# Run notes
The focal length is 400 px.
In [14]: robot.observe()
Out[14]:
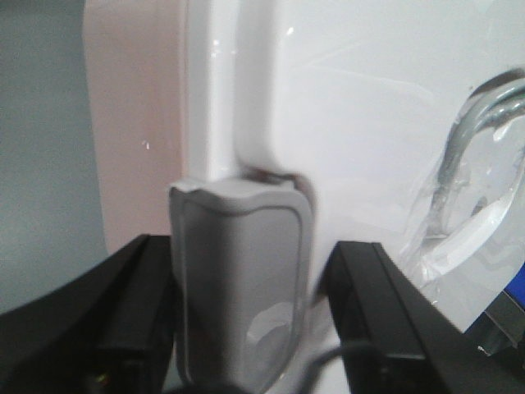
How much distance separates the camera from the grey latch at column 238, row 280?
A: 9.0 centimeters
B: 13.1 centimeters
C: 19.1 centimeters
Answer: A
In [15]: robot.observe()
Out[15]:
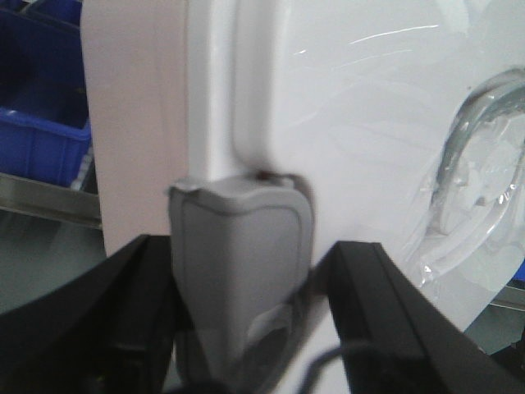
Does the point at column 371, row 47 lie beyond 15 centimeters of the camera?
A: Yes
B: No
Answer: B
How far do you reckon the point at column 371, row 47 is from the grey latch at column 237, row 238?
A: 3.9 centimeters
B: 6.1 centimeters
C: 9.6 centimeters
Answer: B
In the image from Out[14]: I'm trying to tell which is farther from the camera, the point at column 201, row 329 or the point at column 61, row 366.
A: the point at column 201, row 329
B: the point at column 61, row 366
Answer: A
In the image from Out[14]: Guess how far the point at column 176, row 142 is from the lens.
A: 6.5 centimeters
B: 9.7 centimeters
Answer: B
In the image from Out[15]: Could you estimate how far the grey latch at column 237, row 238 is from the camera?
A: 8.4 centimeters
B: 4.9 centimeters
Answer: A
